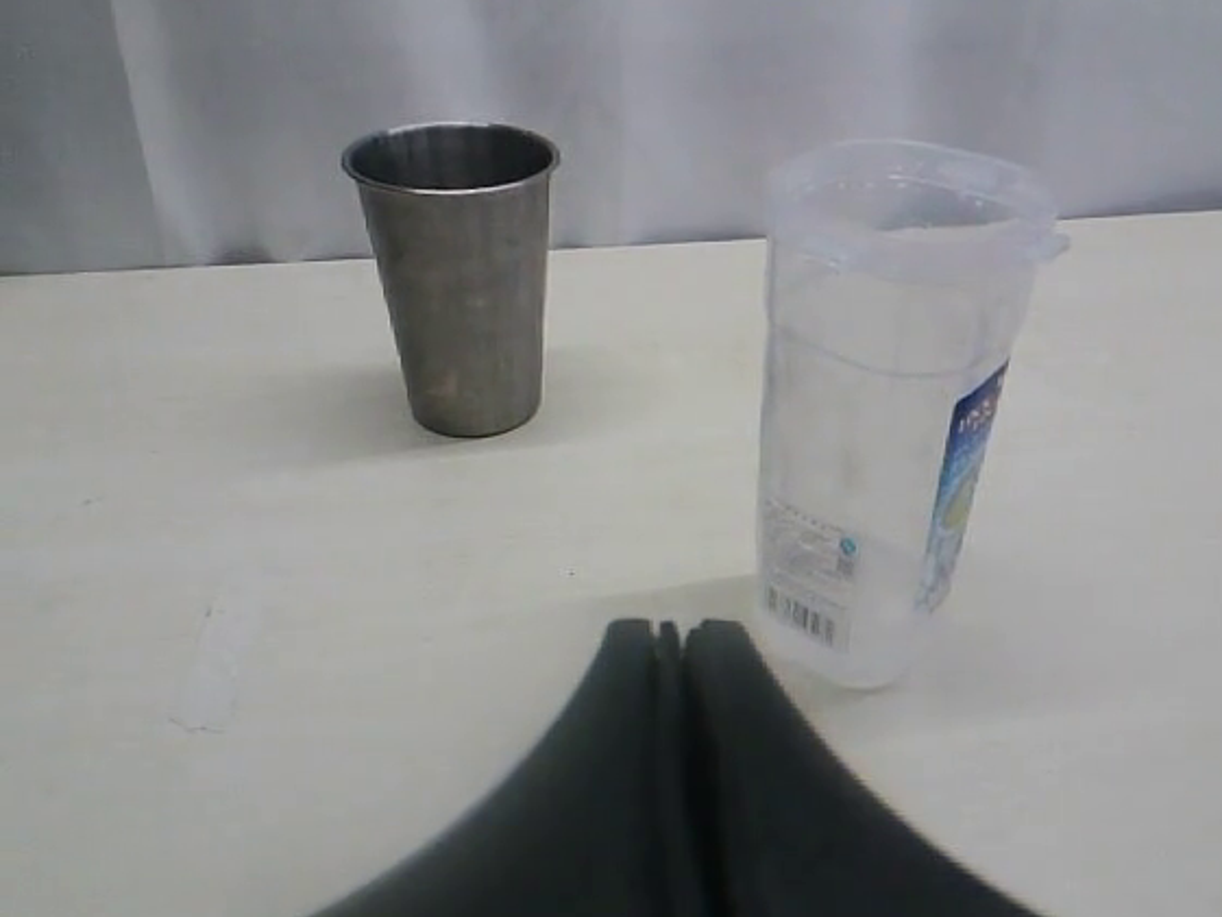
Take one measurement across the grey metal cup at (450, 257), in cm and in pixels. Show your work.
Actual size ≈ 14.2 cm
Edge pixels: (450, 125), (450, 434)
Size in pixels = 434 − 125 = 309 px
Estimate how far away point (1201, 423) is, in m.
0.537
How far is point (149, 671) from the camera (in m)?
0.377
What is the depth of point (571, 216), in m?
0.683
